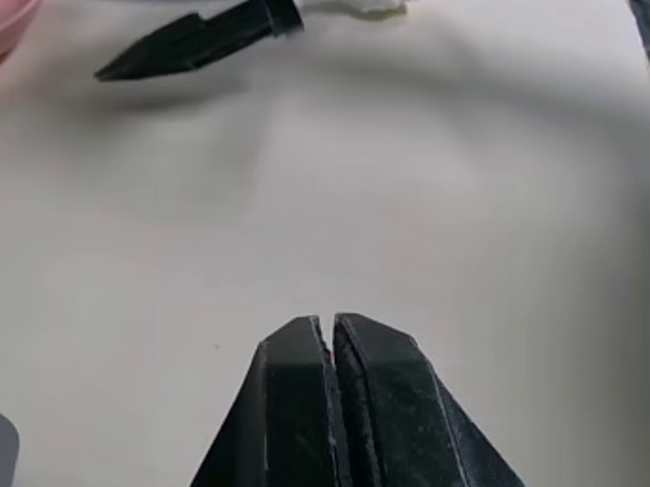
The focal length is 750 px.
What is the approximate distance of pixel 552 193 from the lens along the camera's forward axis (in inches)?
12.21

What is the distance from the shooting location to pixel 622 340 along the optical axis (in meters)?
0.255

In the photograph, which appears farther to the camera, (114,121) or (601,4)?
(601,4)

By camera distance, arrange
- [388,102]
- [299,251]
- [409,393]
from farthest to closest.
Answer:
[388,102], [299,251], [409,393]

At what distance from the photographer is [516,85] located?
1.222 ft

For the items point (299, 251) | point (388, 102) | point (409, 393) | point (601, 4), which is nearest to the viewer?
point (409, 393)

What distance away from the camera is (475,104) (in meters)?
0.353

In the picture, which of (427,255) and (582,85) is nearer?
(427,255)

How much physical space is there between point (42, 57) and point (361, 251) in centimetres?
18.1

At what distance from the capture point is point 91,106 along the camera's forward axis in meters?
0.310

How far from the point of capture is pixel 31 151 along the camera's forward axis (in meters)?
0.283

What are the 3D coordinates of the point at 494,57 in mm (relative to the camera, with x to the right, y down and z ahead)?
(85, -95, 391)

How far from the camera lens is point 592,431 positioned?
8.83 inches

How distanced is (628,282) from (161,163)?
0.586 ft

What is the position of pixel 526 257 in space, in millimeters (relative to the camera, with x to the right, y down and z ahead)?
(73, 5, 278)

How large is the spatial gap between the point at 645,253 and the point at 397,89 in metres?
0.131

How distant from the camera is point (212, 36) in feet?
1.023

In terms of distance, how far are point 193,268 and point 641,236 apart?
17.4cm

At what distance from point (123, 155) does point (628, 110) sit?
0.239 meters

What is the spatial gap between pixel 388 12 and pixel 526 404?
259mm

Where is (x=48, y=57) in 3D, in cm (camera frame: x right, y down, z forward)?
(-12.7, -8.6, 33.6)

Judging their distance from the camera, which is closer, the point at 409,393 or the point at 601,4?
the point at 409,393

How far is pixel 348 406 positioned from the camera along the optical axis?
0.241 feet
